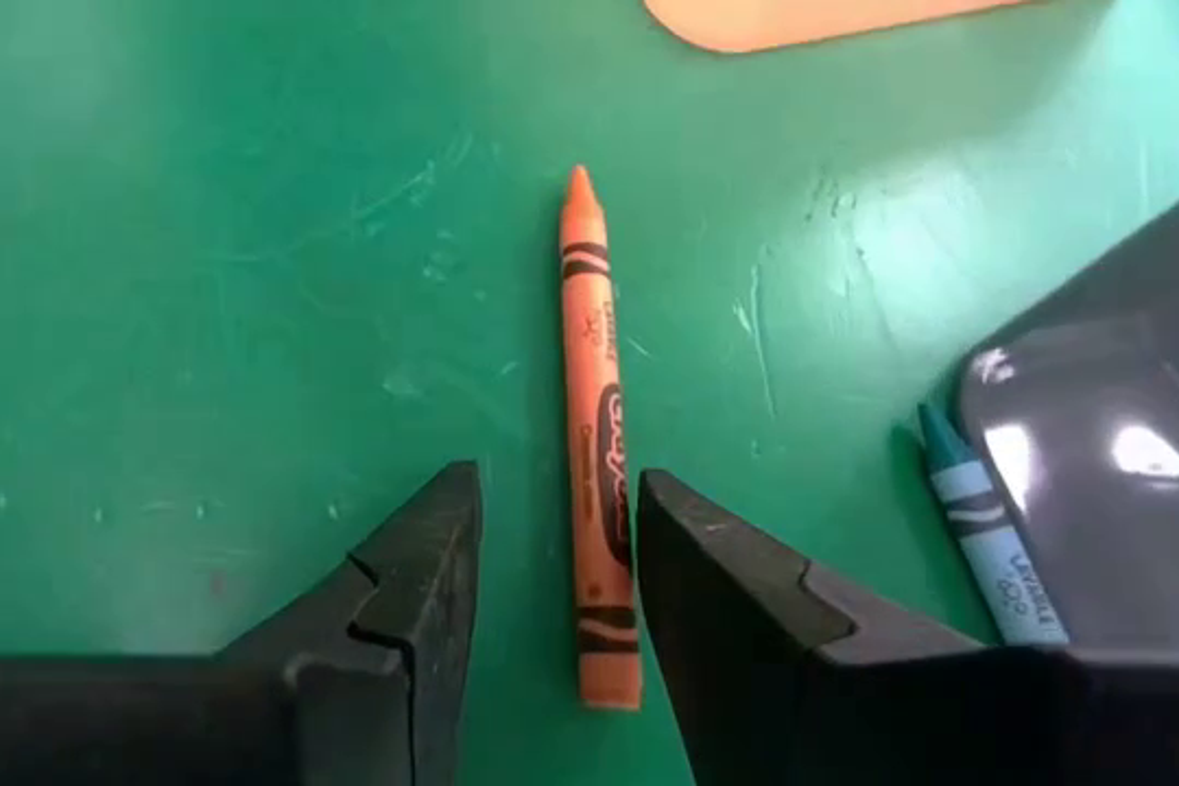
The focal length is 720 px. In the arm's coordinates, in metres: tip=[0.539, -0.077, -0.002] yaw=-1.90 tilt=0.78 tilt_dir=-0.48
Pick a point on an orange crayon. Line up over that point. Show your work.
Orange crayon: pixel (597, 437)
Going straight down, the gripper lands at: (571, 506)
Offset right in the picture ≈ 0.002 m
Offset up in the picture ≈ 0.008 m
Picture right, in the arm's axes = (cos(yaw), sin(yaw)) = (cos(-1.90), sin(-1.90)) = (-0.323, -0.946)
Picture up, in the arm's axes = (-sin(yaw), cos(yaw)) = (0.946, -0.323)
Move = offset right * picture right + offset up * picture up = 0.002 * (-0.323, -0.946) + 0.008 * (0.946, -0.323) = (0.007, -0.004) m
Goal = tip + move = (0.539, -0.077) + (0.007, -0.004) = (0.546, -0.081) m
Length of the move = sqrt(0.007^2 + (-0.004)^2) = 0.008 m
Lined up to begin with (within 0.02 m)? 0.008 < 0.02, so yes
